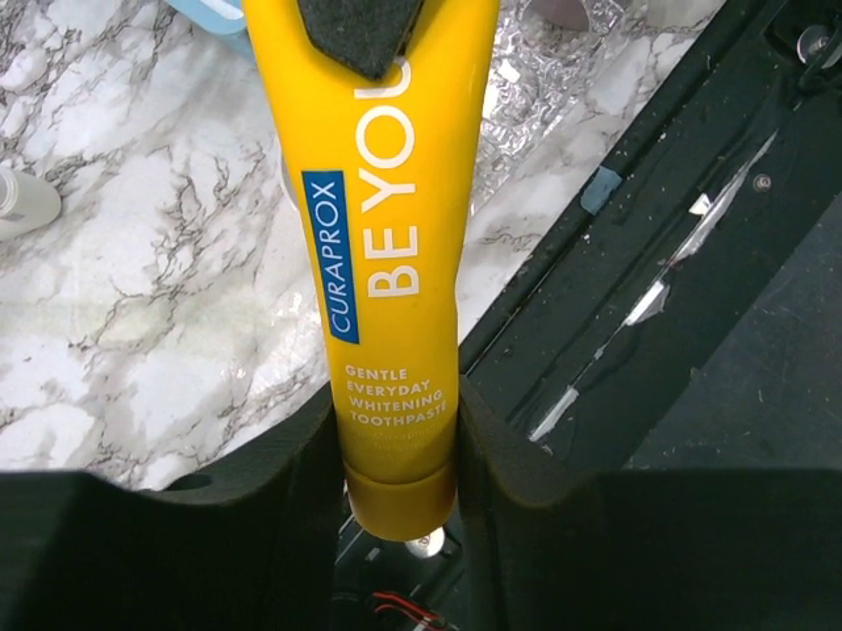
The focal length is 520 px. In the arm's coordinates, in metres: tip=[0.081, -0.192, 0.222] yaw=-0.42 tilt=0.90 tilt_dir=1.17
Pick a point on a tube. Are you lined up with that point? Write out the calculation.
Tube: pixel (378, 154)
Where the gripper would land, going straight down: (402, 387)
Offset right in the image ≈ 0.000 m
Offset up in the image ≈ 0.045 m
Image right, in the arm's axes = (cos(yaw), sin(yaw)) = (cos(-0.42), sin(-0.42)) = (0.913, -0.408)
Image up, in the arm's axes = (-sin(yaw), cos(yaw)) = (0.408, 0.913)
Move = offset right · image right + offset up · image up = 0.000 · (0.913, -0.408) + 0.045 · (0.408, 0.913) = (0.018, 0.041) m
New position = tip + move = (0.081, -0.192) + (0.018, 0.041) = (0.099, -0.151) m
Length of the move = √(0.018² + 0.041²) = 0.045 m
Lined up (within 0.02 m)? 0.045 ≥ 0.02, so no
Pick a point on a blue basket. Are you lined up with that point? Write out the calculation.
Blue basket: pixel (226, 23)
Where the gripper would land, going straight down: (402, 387)
Offset right in the image ≈ -0.103 m
Offset up in the image ≈ 0.185 m
Image right, in the arm's axes = (cos(yaw), sin(yaw)) = (cos(-0.42), sin(-0.42)) = (0.913, -0.408)
Image up, in the arm's axes = (-sin(yaw), cos(yaw)) = (0.408, 0.913)
Move = offset right · image right + offset up · image up = -0.103 · (0.913, -0.408) + 0.185 · (0.408, 0.913) = (-0.019, 0.211) m
New position = tip + move = (0.081, -0.192) + (-0.019, 0.211) = (0.062, 0.019) m
Length of the move = √((-0.019)² + 0.211²) = 0.212 m
Lined up (within 0.02 m)? 0.212 ≥ 0.02, so no
